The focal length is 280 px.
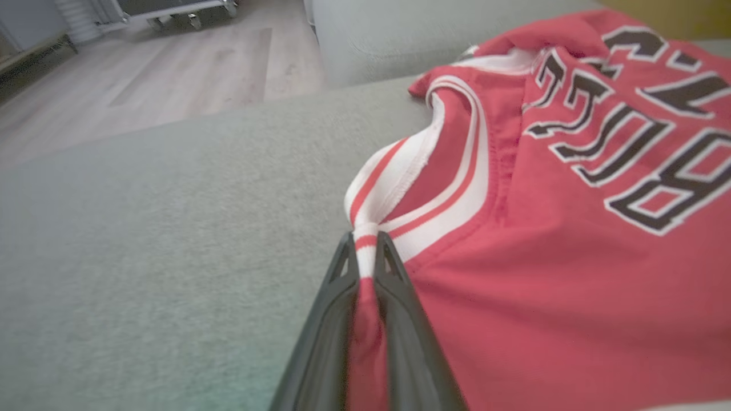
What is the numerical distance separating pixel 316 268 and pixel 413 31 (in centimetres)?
46.8

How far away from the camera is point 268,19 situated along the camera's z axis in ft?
6.40

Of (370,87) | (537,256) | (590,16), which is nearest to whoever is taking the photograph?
(537,256)

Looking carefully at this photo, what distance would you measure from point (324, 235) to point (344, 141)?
8.0 cm

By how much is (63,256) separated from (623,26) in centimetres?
36.8

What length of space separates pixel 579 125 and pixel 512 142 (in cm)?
3.6

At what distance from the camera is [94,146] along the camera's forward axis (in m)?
0.23

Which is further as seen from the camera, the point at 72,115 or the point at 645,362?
the point at 72,115

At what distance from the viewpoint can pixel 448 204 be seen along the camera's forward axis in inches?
5.16

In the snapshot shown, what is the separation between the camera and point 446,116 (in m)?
0.15

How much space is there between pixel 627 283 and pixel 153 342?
0.18 metres

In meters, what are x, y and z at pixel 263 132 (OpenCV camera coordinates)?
(-0.077, -0.065, 0.209)

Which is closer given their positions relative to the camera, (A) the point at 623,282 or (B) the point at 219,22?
(A) the point at 623,282

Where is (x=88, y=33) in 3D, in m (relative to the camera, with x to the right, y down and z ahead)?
(-2.154, -1.440, 2.016)

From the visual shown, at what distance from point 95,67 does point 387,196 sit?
2368 millimetres

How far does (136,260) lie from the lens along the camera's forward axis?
5.41 inches

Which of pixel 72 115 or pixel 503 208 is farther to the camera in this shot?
pixel 72 115

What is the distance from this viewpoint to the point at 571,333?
0.09 metres

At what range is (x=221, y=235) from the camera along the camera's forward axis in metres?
0.14

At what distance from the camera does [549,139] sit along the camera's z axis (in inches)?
5.83

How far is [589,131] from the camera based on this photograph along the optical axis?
0.15m

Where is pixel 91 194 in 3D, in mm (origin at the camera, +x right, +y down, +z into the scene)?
(-187, -17, 183)

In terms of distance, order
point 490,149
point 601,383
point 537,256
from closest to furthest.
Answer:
point 601,383, point 537,256, point 490,149
